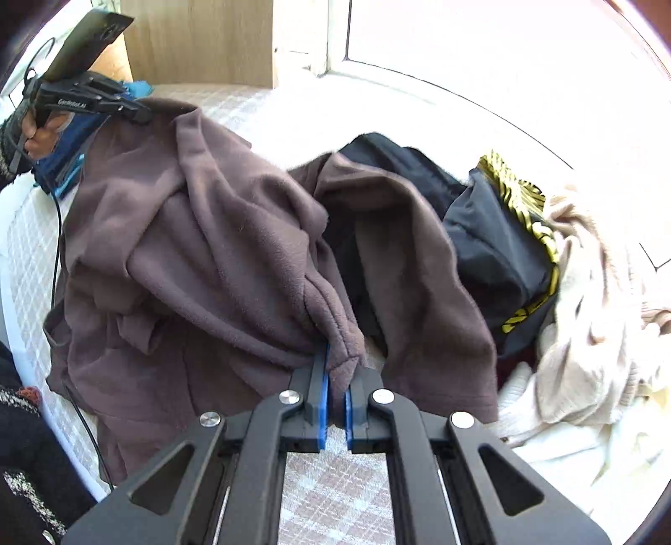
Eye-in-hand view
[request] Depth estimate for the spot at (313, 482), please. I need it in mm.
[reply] 167 millimeters.
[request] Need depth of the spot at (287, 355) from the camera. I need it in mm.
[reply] 113 millimeters.
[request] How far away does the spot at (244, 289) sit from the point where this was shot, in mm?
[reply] 110 millimeters.
